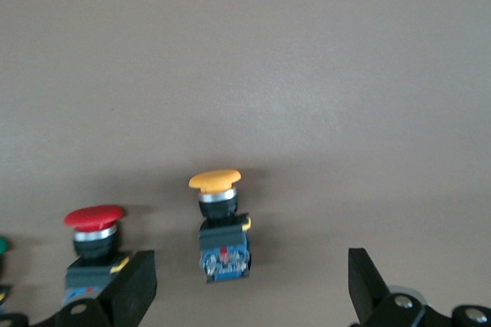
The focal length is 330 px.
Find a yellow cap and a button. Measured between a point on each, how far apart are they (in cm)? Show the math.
Yellow cap: pixel (215, 181), depth ≈ 24.6 cm
Button: pixel (100, 217), depth ≈ 24.3 cm
Difference across the image ≈ 9.0 cm
Depth difference = 24.6 − 24.3 = 0.3 cm
Straight-line distance = √(difference across the image² + depth difference²) = √(9.0² + 0.3²) = 9.0 cm
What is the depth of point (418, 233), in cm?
27.5
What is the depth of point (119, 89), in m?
0.263
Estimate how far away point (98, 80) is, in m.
0.262
